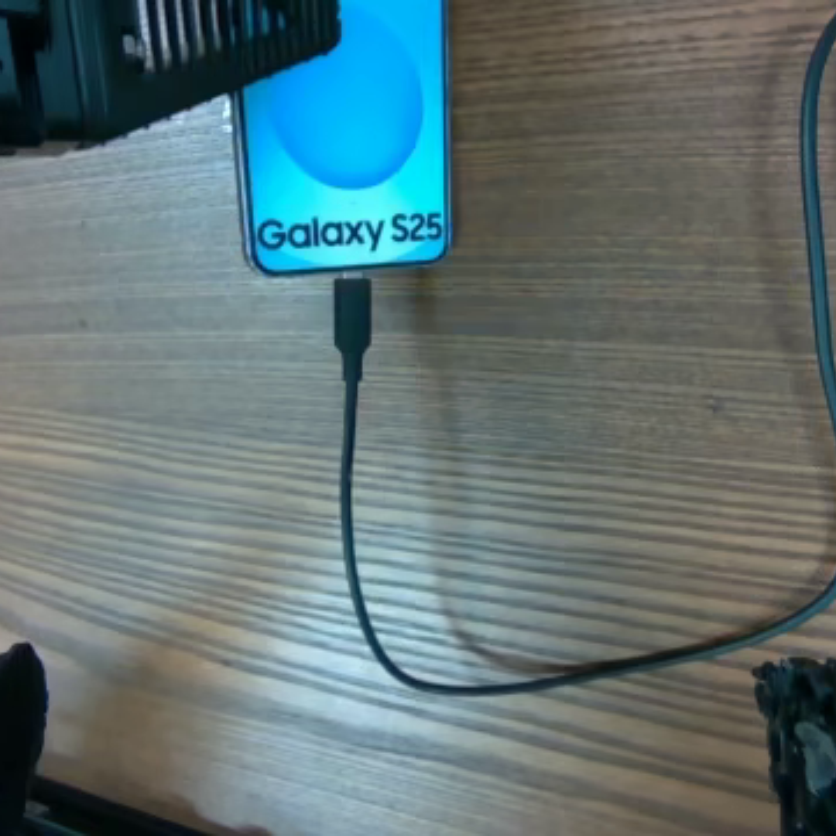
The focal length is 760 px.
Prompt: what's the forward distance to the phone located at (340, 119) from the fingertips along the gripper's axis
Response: 18.6 cm

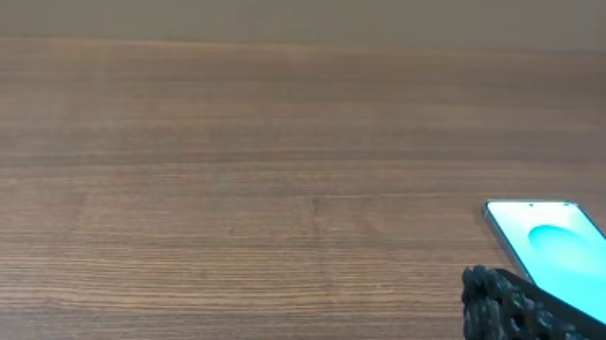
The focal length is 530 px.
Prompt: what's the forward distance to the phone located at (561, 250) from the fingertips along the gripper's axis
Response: 19.4 cm

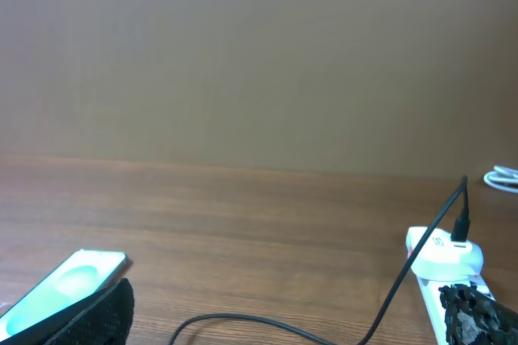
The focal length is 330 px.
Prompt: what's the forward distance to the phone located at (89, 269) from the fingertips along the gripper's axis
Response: 21.2 cm

